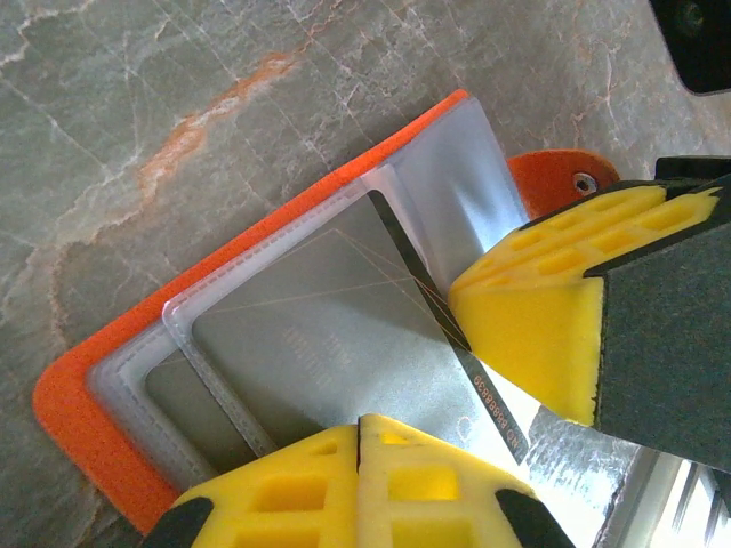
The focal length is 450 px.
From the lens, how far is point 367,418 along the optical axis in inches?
3.51

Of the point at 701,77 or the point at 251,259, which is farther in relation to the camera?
the point at 701,77

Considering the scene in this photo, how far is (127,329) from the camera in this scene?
81mm

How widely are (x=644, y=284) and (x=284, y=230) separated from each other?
0.241 feet

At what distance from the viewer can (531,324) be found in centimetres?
10.1

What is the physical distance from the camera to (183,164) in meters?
0.094

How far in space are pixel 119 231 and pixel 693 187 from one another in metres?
0.134

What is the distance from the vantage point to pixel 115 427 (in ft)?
0.254

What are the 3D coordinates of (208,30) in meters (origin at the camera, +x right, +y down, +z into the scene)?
(-0.035, -0.056, 0.102)

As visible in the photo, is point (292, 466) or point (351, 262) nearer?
point (292, 466)

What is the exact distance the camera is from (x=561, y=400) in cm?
9.9

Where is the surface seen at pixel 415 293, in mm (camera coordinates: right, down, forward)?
(14, 5, 113)

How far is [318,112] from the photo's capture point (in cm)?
11.8

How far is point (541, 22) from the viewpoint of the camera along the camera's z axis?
207mm

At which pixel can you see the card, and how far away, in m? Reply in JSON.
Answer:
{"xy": [331, 331], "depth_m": 0.098}

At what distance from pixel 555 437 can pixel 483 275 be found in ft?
0.262

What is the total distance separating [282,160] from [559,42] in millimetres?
178

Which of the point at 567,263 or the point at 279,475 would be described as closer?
the point at 279,475

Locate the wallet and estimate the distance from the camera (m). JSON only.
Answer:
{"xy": [80, 400], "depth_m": 0.075}
